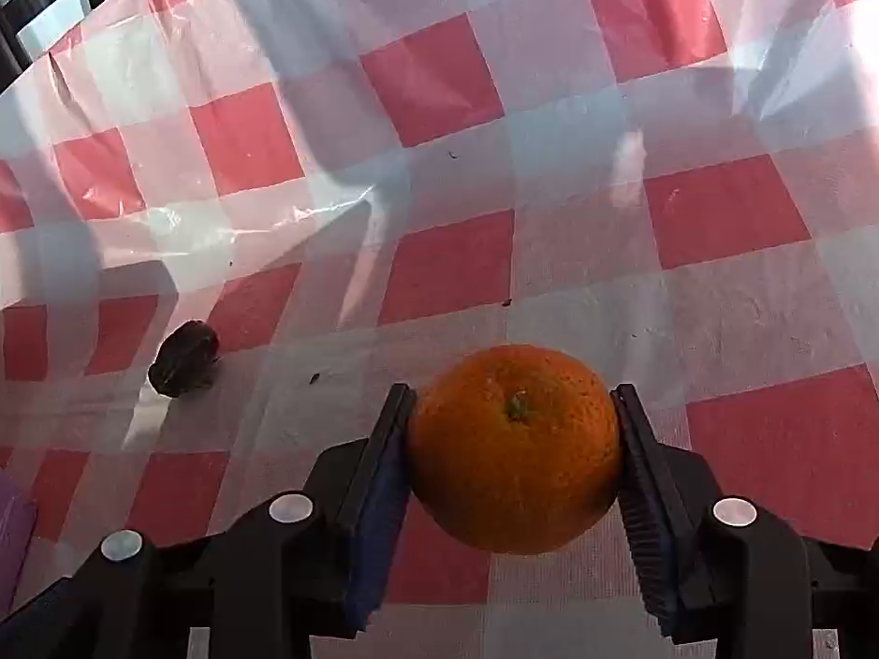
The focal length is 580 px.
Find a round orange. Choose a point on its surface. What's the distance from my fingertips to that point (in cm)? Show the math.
Where the fingertips would meet: at (517, 419), depth: about 12.9 cm
Round orange: at (510, 442), depth: about 9.2 cm
Forward = object depth - fingertip depth = 9.2 - 12.9 = -3.7 cm
Right of the fingertips: about -0.1 cm
Down from the fingertips: about -0.6 cm
Total distance = sqrt(forward^2 + right^2 + down^2) = sqrt((-3.7)^2 + (-0.1)^2 + (-0.6)^2) = 3.7 cm
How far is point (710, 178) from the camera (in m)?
0.226
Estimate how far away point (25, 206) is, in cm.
29.1
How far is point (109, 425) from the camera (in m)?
0.239
